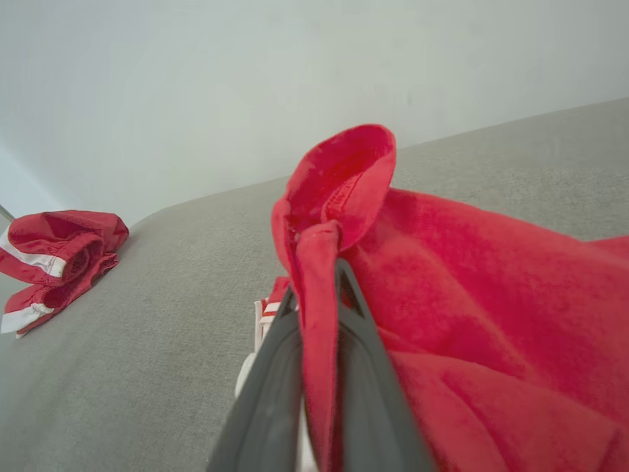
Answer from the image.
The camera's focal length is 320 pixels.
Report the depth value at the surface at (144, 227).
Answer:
The surface at (144, 227) has a depth from the camera of 570mm.
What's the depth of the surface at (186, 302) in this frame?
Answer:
By my estimate, the surface at (186, 302) is 299mm from the camera.
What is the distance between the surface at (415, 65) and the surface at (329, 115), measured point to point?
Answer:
The distance separating the surface at (415, 65) and the surface at (329, 115) is roughly 163mm.
